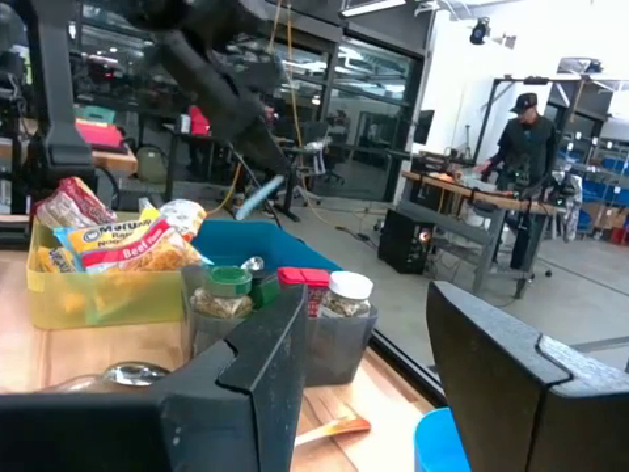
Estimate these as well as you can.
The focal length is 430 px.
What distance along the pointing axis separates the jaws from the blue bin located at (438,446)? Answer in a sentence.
Moving straight along its axis, the tool tip reaches the level of the blue bin located at (438,446) after 166 millimetres.
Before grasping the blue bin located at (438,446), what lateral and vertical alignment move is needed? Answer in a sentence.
Lining up the fingers on the blue bin located at (438,446) means moving them 72 millimetres to the right and 229 millimetres down.
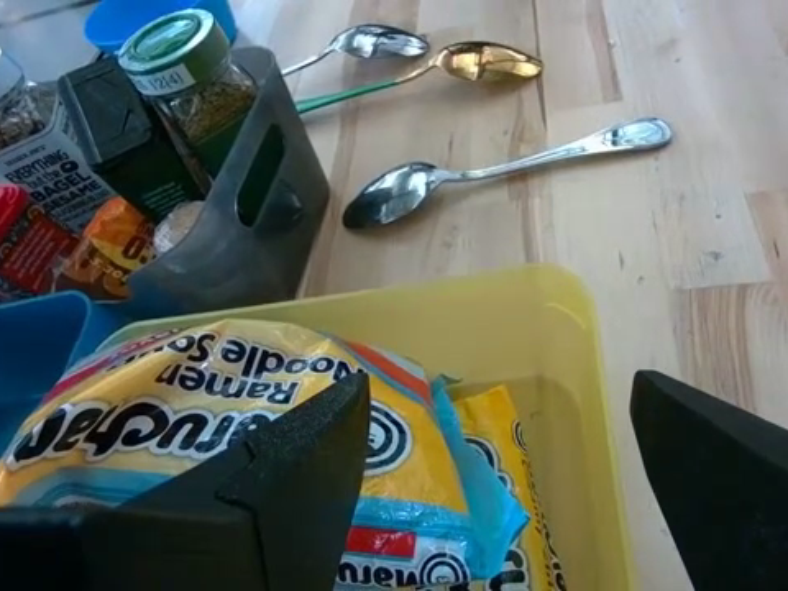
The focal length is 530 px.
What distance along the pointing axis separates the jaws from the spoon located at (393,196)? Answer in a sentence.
Moving straight along its axis, the tool tip reaches the level of the spoon located at (393,196) after 195 millimetres.
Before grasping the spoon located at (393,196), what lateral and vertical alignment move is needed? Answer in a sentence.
Lining up the fingers on the spoon located at (393,196) means moving them 44 millimetres to the left and 10 millimetres up.
